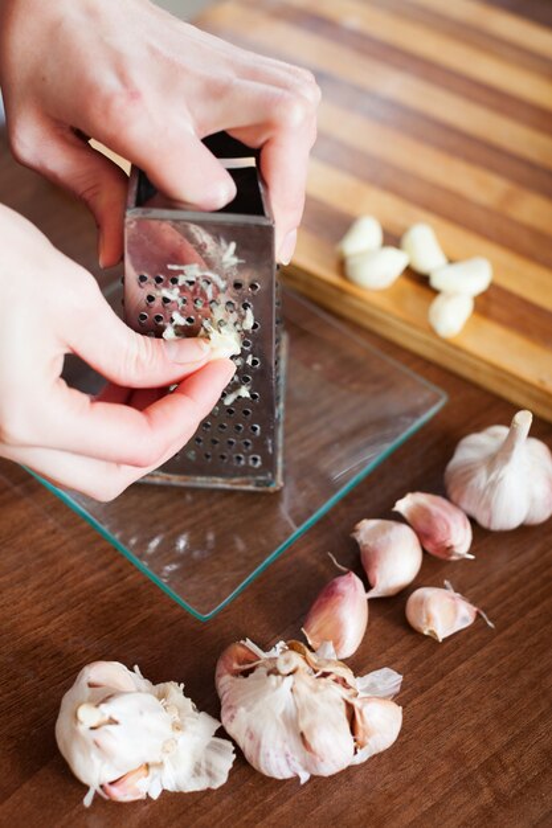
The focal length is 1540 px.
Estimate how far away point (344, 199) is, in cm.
76.4
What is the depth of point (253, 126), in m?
0.567
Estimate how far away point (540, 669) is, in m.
0.579
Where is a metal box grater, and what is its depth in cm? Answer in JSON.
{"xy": [215, 303], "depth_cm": 56.7}
